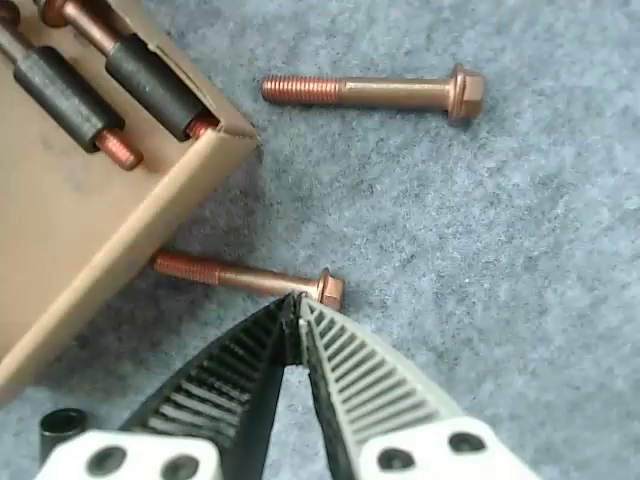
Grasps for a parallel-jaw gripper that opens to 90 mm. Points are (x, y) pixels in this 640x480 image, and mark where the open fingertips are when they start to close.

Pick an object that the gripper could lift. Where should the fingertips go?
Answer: [[365, 140], [368, 42]]

